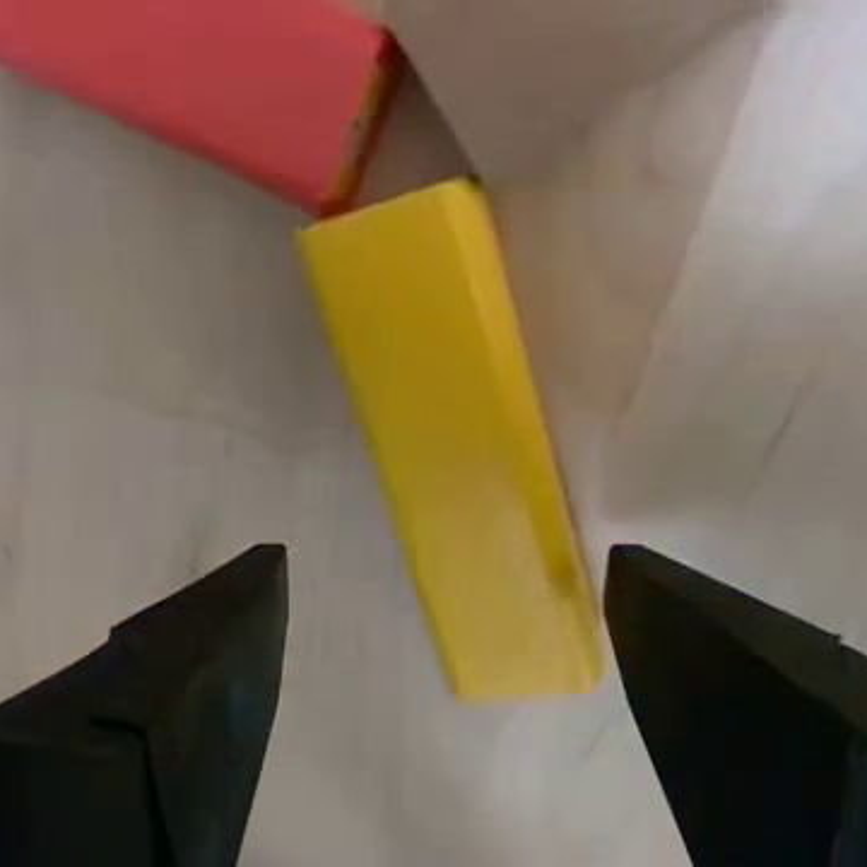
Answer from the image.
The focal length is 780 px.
**Question:** Suppose a detector swapped the horizontal pixel positions of the red block at (x=164, y=75) and the yellow block at (x=451, y=434), with x growing rightward. Would the x-value it gives the red block at (x=164, y=75) be too small or too large?
Options: too large | too small
**Answer:** too large

**Question:** To place a cup beside the yellow block at (x=451, y=434) on the side away from the red block at (x=164, y=75), should it go right or left of the yellow block at (x=451, y=434) in the image?
Options: left | right
**Answer:** right

